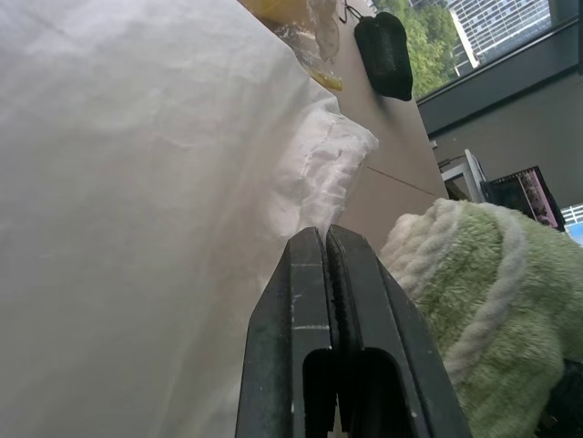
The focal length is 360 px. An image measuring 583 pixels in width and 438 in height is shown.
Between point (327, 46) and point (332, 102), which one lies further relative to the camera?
point (327, 46)

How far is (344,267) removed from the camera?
2.86 inches

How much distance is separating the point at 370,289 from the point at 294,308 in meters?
0.01

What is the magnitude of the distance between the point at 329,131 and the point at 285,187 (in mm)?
25

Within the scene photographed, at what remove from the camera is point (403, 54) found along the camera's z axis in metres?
0.52

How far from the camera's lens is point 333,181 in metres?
0.11

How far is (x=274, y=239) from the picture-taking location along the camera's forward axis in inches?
4.57

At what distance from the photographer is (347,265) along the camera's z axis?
2.84 inches

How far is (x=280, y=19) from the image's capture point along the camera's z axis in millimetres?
282

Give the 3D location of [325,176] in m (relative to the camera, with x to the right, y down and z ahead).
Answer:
(0.010, -0.014, 0.111)

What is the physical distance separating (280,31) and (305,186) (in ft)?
0.74

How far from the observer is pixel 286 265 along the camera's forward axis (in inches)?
2.94

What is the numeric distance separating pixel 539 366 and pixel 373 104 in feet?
1.48

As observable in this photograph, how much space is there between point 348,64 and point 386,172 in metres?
0.16

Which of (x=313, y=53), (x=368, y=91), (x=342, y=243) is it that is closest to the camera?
(x=342, y=243)

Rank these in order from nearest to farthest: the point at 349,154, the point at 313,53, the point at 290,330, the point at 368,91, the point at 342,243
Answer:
the point at 290,330, the point at 342,243, the point at 349,154, the point at 313,53, the point at 368,91

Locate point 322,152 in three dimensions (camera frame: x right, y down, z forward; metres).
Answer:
(0.010, -0.022, 0.116)

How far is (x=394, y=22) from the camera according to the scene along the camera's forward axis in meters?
0.53

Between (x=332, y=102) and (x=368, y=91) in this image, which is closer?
(x=332, y=102)

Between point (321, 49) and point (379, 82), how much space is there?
0.19 metres

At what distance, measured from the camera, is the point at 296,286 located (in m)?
0.07

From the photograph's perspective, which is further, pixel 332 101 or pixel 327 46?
pixel 327 46

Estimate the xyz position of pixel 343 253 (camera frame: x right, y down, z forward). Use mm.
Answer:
(11, 7, 77)
